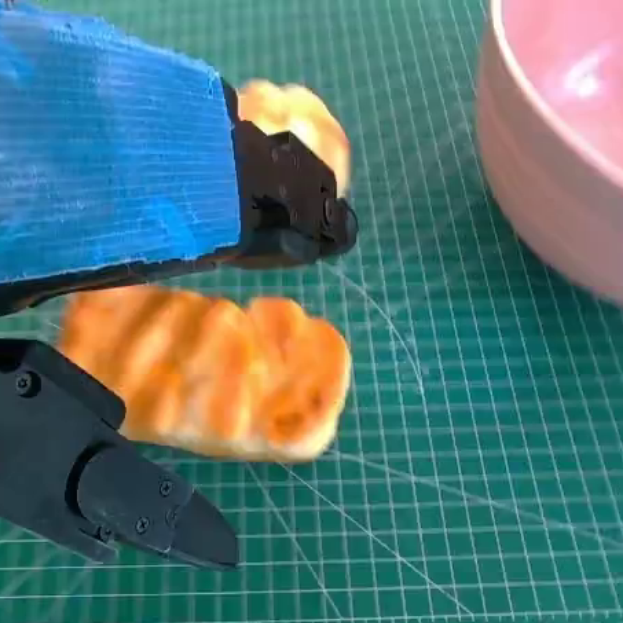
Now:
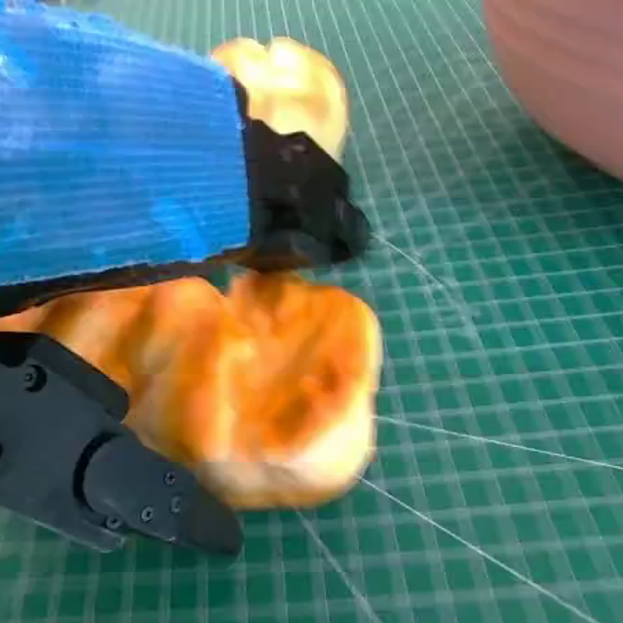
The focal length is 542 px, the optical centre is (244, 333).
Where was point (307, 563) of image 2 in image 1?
[289, 563]
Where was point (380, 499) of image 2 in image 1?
[341, 520]
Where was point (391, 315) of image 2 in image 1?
[362, 367]
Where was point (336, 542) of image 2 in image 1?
[309, 550]
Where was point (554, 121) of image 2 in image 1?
[513, 225]
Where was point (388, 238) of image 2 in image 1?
[368, 291]
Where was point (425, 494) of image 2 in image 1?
[370, 518]
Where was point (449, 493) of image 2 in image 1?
[389, 517]
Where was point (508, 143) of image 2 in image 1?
[476, 201]
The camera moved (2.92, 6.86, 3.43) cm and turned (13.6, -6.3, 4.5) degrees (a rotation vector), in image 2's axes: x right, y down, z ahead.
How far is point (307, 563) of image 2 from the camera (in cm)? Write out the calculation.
Match in image 1: (289, 563)
Lens distortion: small
With the camera's turn undone = (289, 563) rotated by (-13.6, 6.3, -4.5) degrees = (388, 734)
Shift in y = 734 - 563 = 171 px
Pixels from centre = 734 - 333 = 401 px
Depth = (focal length * move down - pixels from centre * move ahead) / shift = (542 * 6.86 - 401 * 3.43) / 171 = (3718.12 - 1375.43) / 171 = 2342.69 / 171 = 13.7 cm
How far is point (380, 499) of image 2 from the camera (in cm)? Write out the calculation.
Match in image 1: (341, 520)
Lens distortion: small
With the camera's turn undone = (341, 520) rotated by (-13.6, 6.3, -4.5) degrees = (443, 676)
Shift in y = 676 - 499 = 177 px
Pixels from centre = 676 - 333 = 343 px
Depth = (focal length * move down - pixels from centre * move ahead) / shift = (542 * 6.86 - 343 * 3.43) / 177 = (3718.12 - 1176.49) / 177 = 2541.63 / 177 = 14.4 cm
